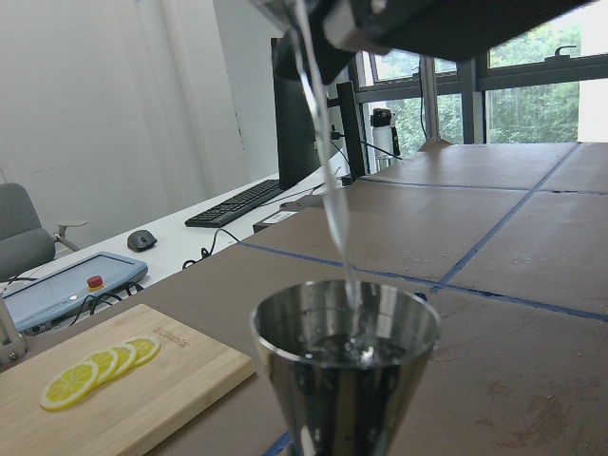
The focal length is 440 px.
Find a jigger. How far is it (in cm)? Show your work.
Location: (338, 399)
Edge pixels: (265, 368), (424, 368)
Span in the image = 424 - 265 = 159 px
Real span ≈ 5.7 cm
Distance = focal length · real span / span in the image = 440 · 5.7 / 159 = 15.8 cm
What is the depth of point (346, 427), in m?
0.152
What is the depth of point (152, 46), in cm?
247.5
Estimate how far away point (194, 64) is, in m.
2.366
